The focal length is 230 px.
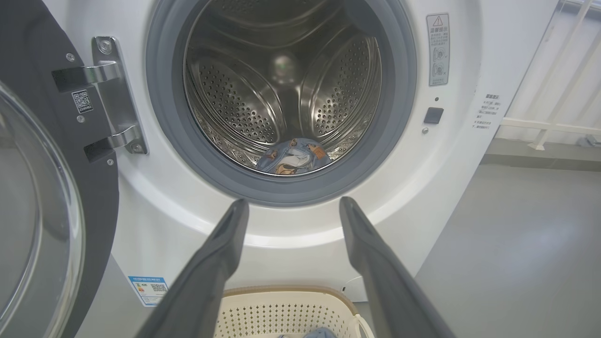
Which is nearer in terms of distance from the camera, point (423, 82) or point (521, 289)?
point (423, 82)

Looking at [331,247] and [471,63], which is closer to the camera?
[471,63]

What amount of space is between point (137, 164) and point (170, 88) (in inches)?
4.84

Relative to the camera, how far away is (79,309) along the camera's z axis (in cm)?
23.4

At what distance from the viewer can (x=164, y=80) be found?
0.260 metres

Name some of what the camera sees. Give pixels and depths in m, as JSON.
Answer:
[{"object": "steel drum", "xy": [282, 93], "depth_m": 0.589}]

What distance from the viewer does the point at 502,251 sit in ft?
2.328

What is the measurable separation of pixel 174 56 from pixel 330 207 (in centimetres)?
30.1

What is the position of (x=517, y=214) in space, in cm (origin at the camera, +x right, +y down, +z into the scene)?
(83.9, 17.8, 87.1)

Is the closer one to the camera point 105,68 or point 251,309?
point 105,68

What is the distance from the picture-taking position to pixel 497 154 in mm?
1227

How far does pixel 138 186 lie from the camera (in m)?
0.318

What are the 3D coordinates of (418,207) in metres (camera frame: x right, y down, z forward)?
(0.190, 0.063, 0.375)

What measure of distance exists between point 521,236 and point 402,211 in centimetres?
73.5

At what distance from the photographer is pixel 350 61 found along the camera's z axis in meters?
0.554

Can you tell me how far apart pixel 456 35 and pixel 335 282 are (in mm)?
452

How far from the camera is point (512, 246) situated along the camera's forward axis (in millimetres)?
730

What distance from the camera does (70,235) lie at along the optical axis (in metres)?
0.156
